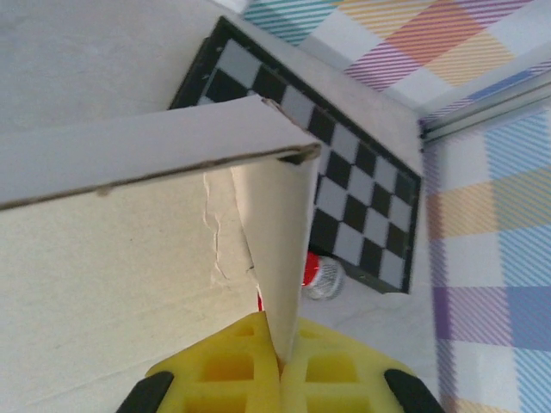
farther item, the point at (217, 234) vs the point at (368, 63) = point at (368, 63)
the point at (384, 198) distance from lens (cm) = 44.8
foreground pick, the point at (480, 360) vs the point at (310, 355) = point at (310, 355)
camera depth of the point at (448, 361) (cm) = 56.6
3D dist the point at (368, 63) to the point at (448, 361) (cm) = 50.4
direct distance the point at (217, 234)–the point at (480, 360) (cm) = 48.4
the point at (194, 37) range from camera (cm) = 37.6
range the point at (310, 355) to the point at (194, 37) (cm) = 39.0
